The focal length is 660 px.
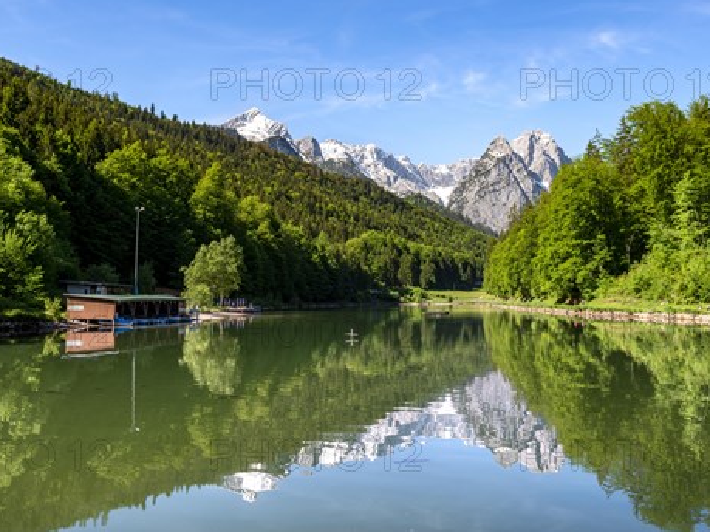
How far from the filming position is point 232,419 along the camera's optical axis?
15898mm

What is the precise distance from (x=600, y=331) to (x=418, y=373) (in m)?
25.2

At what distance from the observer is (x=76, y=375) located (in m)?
23.5

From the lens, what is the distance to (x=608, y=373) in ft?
78.8

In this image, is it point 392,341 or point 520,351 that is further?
point 392,341

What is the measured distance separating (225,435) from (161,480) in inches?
124

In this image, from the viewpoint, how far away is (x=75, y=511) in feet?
31.5

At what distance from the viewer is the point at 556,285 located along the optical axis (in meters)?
78.8

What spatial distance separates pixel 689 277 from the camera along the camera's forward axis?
57.1 m

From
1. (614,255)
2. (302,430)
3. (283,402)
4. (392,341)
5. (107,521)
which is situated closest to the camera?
(107,521)

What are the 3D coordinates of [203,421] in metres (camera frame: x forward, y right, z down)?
(15.64, -3.58, 3.67)

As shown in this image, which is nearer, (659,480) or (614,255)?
(659,480)

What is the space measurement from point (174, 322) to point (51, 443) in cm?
4645

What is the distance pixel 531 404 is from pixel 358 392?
5345mm

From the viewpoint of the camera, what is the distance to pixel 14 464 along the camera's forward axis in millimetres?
11887

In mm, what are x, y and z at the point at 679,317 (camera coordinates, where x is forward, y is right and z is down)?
(54892, 27246, 4343)

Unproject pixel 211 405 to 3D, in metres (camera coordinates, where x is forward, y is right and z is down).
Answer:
(17.68, -3.84, 3.74)

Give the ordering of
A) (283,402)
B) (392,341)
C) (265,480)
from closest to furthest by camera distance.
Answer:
(265,480)
(283,402)
(392,341)

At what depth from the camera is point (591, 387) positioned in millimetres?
20893

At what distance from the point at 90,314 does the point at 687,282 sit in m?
49.6

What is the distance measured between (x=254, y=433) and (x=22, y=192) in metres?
50.4

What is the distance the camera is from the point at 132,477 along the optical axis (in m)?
11.3

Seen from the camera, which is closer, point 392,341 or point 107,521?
point 107,521
